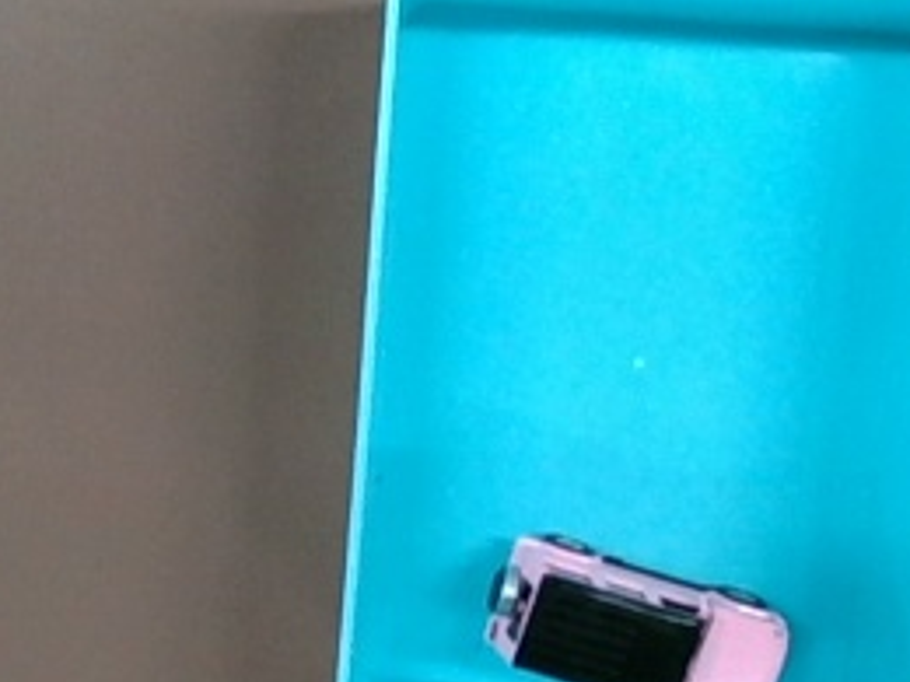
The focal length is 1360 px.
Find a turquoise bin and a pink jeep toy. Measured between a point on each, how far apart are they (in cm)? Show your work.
Turquoise bin: at (715, 222), depth ~ 56.1 cm
Pink jeep toy: at (589, 620), depth ~ 54.5 cm
Gap across the image ~ 17.2 cm
Depth gap = 56.1 - 54.5 = 1.6 cm
Total distance = sqrt(gap across the image**2 + depth gap**2) = sqrt(17.2**2 + 1.6**2) = 17.3 cm
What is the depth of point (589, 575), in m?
0.55
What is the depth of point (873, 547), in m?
0.55
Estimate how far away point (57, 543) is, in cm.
58.9
